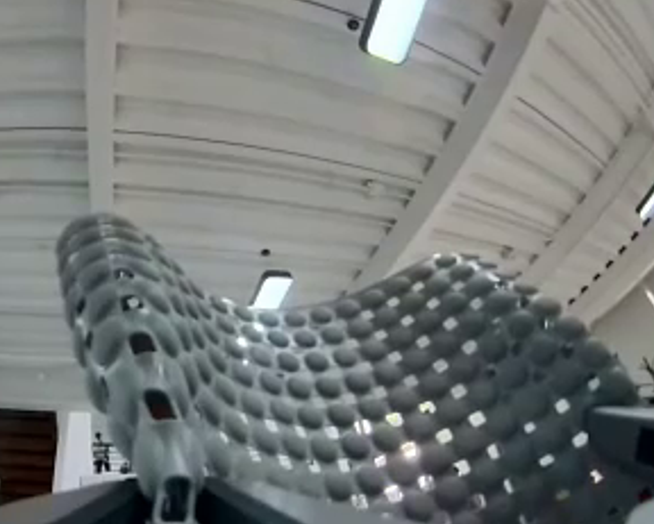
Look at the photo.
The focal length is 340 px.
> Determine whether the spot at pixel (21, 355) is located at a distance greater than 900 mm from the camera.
yes
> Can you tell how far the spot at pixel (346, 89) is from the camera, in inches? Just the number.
68.7
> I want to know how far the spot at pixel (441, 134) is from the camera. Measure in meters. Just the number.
2.141
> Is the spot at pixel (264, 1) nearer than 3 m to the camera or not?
yes
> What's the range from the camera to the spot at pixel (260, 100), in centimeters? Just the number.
161.7
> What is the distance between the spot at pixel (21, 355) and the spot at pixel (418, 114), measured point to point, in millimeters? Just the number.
3415
